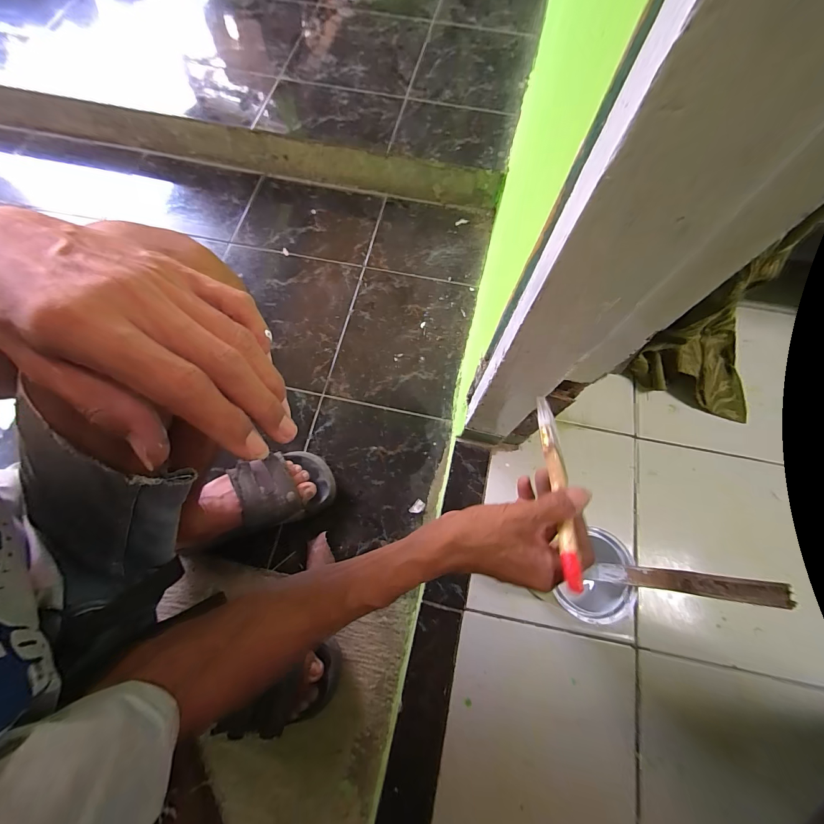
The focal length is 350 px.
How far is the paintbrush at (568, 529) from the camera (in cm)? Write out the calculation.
Edges: (543, 397), (576, 593)
Actual size across the view: about 17.1 cm
Apparent size = sqrt((576 - 543)^2 + (593 - 397)^2) = 199 px
Depth = focal length * actual size / apparent size = 350 * 17.1 / 199 = 30.1 cm
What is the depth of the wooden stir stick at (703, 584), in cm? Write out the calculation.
Edges: (585, 571), (793, 599)
Actual size across the view: about 22.8 cm
Apparent size = sqrt((793 - 585)^2 + (599 - 571)^2) = 210 px
Depth = focal length * actual size / apparent size = 350 * 22.8 / 210 = 38.0 cm
